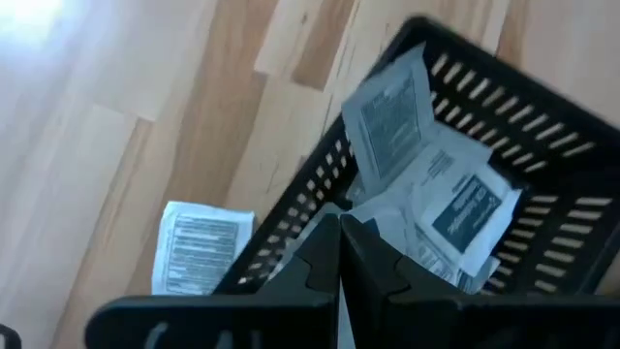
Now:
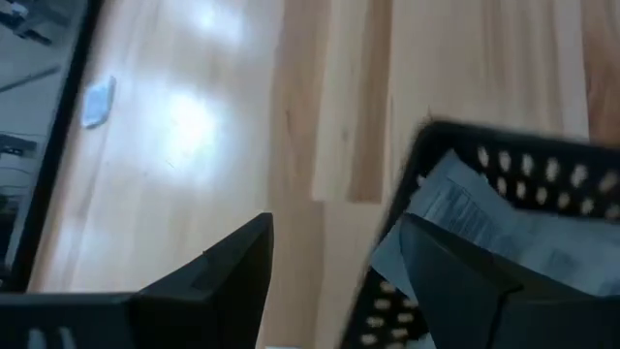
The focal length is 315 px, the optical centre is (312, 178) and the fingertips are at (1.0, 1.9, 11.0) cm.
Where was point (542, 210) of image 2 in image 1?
[446, 124]
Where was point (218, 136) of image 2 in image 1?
out of view
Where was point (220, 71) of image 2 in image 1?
out of view
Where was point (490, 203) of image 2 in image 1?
[422, 102]
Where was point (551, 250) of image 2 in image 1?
[440, 150]
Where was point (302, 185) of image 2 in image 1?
[247, 53]
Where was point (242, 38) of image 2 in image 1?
out of view
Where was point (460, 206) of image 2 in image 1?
[408, 93]
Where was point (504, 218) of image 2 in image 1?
[424, 117]
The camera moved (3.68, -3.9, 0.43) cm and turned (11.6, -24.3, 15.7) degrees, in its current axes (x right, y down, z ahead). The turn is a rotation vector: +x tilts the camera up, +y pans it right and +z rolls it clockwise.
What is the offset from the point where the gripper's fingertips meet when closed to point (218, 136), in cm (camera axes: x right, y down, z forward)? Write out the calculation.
In image 1: out of view, so can't triangulate
Estimated depth ≈ 25.0 cm
Right of the camera = (x − centre x) × depth ÷ focal length = (218 − 312) × 25.0 ÷ 315 = -7.5 cm
Down from the camera = (y − centre y) × depth ÷ focal length = (136 − 178) × 25.0 ÷ 315 = -3.3 cm
Offset = (right, down, depth) − fingertips = (-7.5, -3.3, 25.0) − (1.0, 1.9, 11.0) = (-8.5, -5.2, 14.0) cm
Between the fingers? no
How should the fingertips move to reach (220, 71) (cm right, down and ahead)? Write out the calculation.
In image 1: out of view, so can't triangulate
Estimated depth ≈ 26.8 cm
Right of the camera = (x − centre x) × depth ÷ focal length = (220 − 312) × 26.8 ÷ 315 = -7.8 cm
Down from the camera = (y − centre y) × depth ÷ focal length = (71 − 178) × 26.8 ÷ 315 = -9.1 cm
Offset = (right, down, depth) − fingertips = (-7.8, -9.1, 26.8) − (1.0, 1.9, 11.0) = (-8.8, -11.0, 15.8) cm
Between the fingers? no
